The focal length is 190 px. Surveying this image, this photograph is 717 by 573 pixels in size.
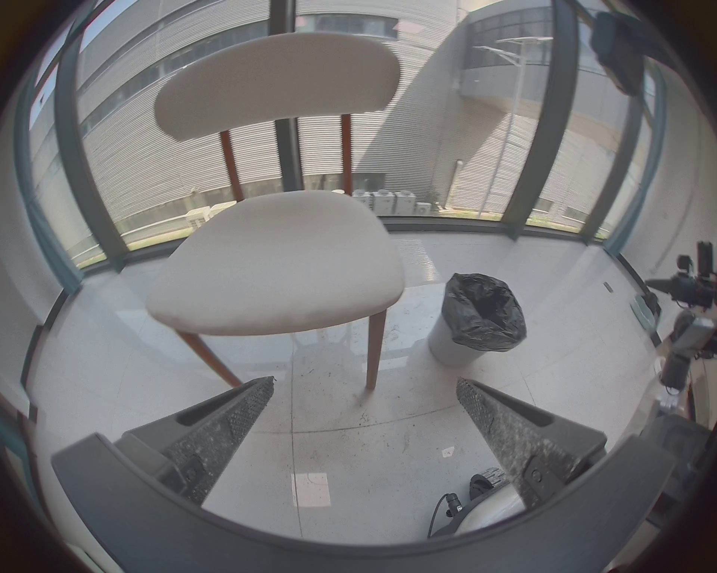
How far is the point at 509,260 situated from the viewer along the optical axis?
97.9cm

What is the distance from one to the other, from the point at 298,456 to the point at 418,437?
13.10 inches

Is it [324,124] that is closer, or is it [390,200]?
[324,124]

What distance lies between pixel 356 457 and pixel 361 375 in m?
0.240

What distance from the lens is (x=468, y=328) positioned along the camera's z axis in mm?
389

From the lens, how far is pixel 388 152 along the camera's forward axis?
2.789ft

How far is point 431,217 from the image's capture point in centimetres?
113.5

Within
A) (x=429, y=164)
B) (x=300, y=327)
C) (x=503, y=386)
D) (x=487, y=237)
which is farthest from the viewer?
(x=487, y=237)

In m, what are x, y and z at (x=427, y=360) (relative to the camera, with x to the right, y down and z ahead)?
(0.230, 0.247, 0.605)

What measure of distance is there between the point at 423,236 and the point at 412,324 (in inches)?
23.93

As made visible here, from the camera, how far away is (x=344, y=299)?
8.27 inches

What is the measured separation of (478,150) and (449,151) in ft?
0.617

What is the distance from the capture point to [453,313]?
453 millimetres

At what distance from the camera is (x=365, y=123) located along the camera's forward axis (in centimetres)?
74.1

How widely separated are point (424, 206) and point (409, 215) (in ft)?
0.348

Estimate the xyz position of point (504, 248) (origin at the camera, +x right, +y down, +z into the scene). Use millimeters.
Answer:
(951, -249, 1064)

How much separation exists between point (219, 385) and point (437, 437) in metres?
0.695

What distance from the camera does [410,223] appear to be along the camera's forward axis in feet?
3.516

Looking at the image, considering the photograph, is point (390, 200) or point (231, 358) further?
point (390, 200)

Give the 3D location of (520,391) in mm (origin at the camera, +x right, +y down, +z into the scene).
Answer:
(577, 374, 511)

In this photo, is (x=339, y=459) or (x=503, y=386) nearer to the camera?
(x=339, y=459)

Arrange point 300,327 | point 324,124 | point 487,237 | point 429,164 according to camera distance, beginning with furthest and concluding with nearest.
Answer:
point 487,237 → point 429,164 → point 324,124 → point 300,327

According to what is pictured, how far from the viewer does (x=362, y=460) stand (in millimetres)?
402
